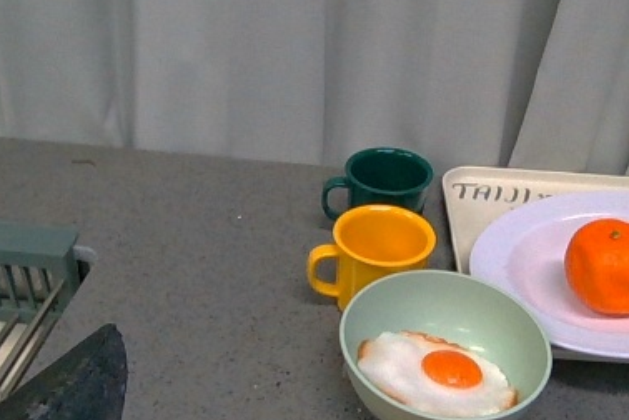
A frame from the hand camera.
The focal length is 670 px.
axial distance tip to the yellow mug at pixel [380, 239]	37.0 cm
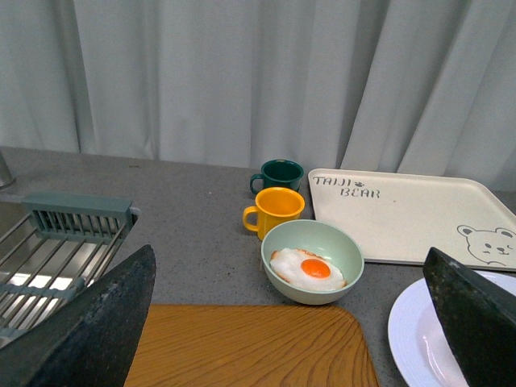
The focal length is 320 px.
axial distance tip to the pale green bowl at pixel [316, 237]	30.2 cm
